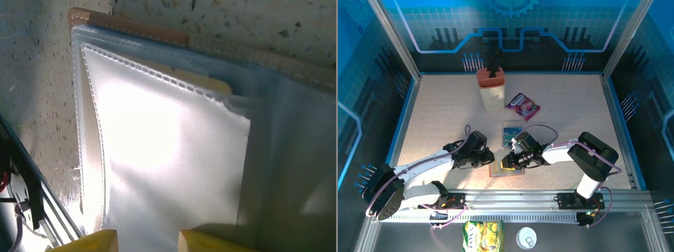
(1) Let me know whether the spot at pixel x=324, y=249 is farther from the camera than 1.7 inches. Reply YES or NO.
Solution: YES
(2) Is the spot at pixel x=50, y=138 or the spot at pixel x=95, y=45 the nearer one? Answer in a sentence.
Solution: The spot at pixel x=95, y=45 is closest.
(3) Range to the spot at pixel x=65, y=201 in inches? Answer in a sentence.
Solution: The depth is 8.2 inches.
